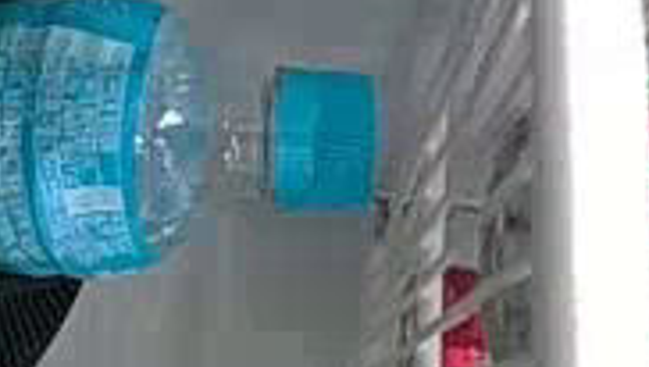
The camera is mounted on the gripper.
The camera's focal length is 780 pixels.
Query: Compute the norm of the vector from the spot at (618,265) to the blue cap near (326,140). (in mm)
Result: roughly 83 millimeters
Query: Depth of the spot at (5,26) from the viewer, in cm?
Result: roughly 15.3 centimeters
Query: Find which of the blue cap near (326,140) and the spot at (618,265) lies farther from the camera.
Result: the blue cap near (326,140)
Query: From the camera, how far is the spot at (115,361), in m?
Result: roughly 0.438 meters
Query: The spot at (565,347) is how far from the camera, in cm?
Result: roughly 9.4 centimeters
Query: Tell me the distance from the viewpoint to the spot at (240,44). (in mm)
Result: roughly 273 millimeters
